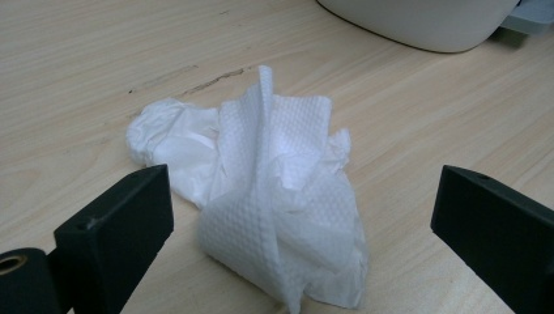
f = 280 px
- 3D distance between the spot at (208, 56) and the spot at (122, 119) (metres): 0.086
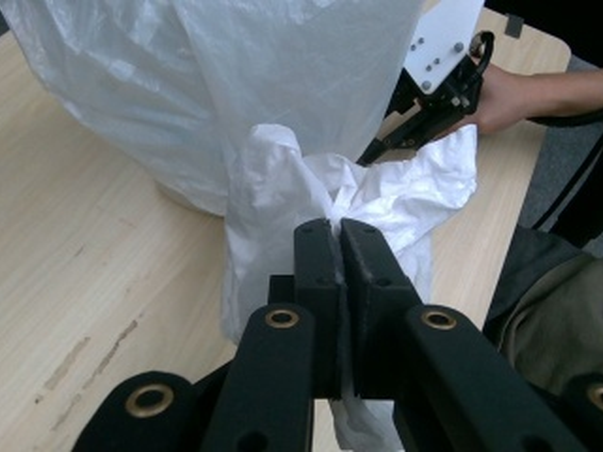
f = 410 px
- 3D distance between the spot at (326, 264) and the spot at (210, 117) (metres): 0.153
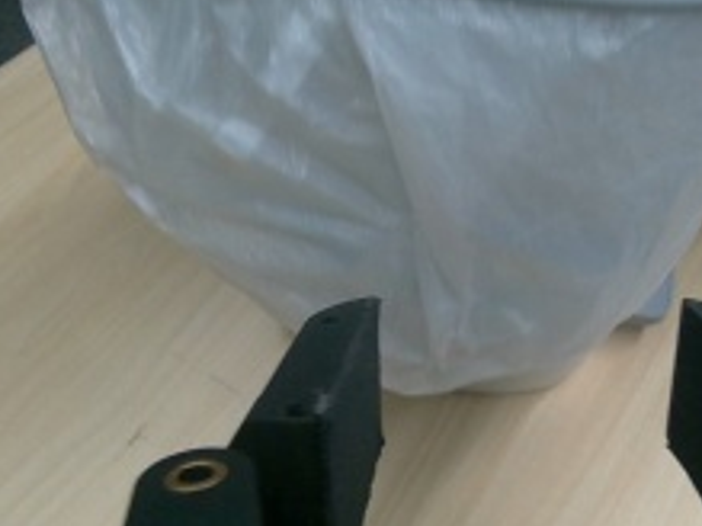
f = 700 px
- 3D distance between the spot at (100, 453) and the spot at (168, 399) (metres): 0.039
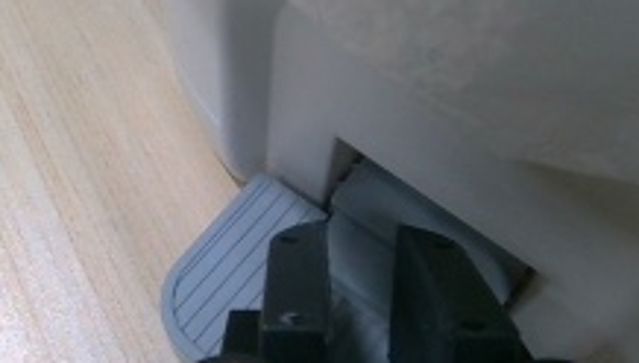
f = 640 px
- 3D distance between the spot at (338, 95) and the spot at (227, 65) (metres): 0.026
